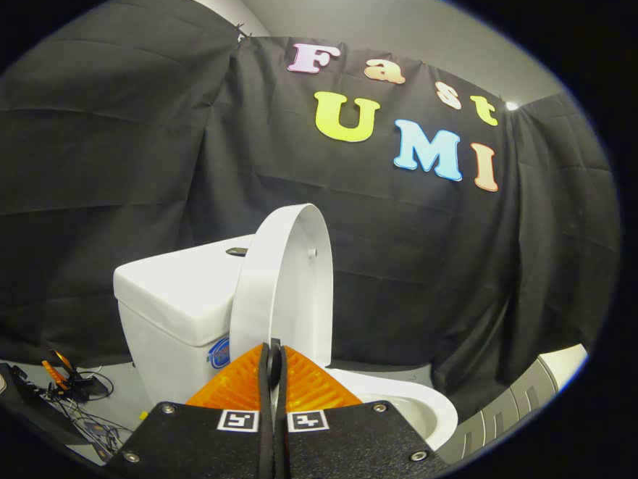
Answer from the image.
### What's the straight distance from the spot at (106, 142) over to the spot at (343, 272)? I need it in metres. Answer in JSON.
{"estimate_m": 1.094}

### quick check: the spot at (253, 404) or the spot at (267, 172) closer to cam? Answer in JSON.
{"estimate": "spot at (253, 404)"}

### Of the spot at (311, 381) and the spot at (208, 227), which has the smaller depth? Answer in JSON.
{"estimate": "spot at (311, 381)"}

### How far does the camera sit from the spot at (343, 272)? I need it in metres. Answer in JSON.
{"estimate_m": 1.031}

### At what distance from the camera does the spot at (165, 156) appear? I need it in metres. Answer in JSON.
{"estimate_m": 0.723}

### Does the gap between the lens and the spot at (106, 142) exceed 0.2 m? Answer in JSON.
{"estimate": true}

